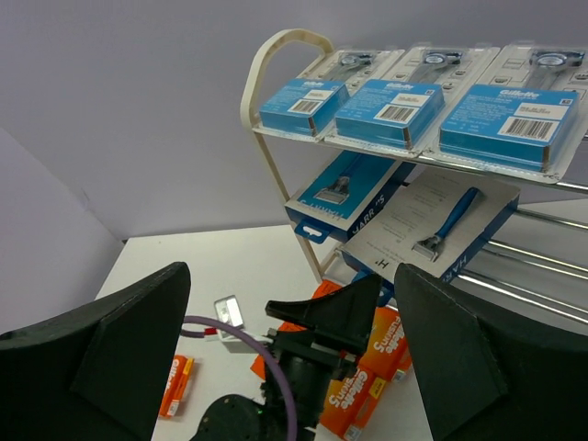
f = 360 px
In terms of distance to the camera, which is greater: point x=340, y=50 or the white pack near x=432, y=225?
point x=340, y=50
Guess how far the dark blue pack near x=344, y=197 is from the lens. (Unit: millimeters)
495 millimeters
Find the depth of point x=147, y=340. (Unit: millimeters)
107 millimeters
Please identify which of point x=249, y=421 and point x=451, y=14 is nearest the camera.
point x=249, y=421
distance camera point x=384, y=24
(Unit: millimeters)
479 millimeters
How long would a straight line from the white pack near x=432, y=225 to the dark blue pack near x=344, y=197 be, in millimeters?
124 millimeters
